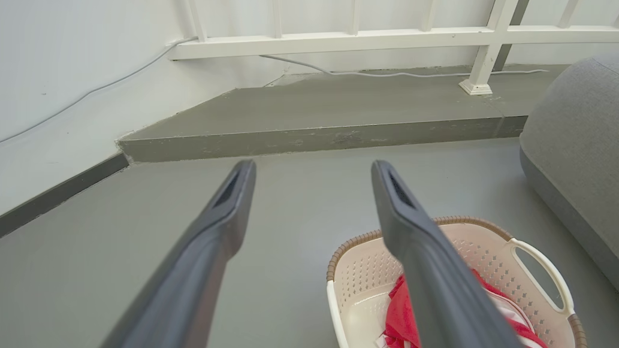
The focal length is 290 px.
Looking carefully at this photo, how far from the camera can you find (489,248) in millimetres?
457

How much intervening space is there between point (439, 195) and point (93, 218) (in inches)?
30.73

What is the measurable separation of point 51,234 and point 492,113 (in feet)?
3.639

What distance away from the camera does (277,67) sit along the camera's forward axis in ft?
3.144

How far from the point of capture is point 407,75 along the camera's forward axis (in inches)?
37.51

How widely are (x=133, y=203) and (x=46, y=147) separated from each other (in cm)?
21.3

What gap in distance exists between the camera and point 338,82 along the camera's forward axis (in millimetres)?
923

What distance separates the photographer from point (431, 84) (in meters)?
0.903

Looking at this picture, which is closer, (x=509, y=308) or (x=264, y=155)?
(x=509, y=308)

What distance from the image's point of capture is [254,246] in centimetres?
58.9

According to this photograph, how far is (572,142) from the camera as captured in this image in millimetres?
501

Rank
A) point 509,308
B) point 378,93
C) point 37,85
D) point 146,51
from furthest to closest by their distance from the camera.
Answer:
point 378,93
point 146,51
point 37,85
point 509,308

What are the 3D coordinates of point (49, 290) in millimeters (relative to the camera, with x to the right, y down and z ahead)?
(-479, 217, 521)

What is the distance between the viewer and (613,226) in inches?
17.56

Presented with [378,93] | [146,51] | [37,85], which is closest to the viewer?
[37,85]

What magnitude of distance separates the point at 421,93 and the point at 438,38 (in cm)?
17.1

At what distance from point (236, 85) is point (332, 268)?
0.707m

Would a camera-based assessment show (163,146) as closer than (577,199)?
No

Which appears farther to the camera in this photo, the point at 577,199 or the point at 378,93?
the point at 378,93

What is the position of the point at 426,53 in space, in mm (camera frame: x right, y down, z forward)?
(406, -418, 990)

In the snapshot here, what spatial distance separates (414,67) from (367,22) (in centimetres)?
24.2

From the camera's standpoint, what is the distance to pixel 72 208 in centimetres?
65.7

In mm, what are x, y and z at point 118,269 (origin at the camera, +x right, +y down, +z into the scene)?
(-363, 183, 553)
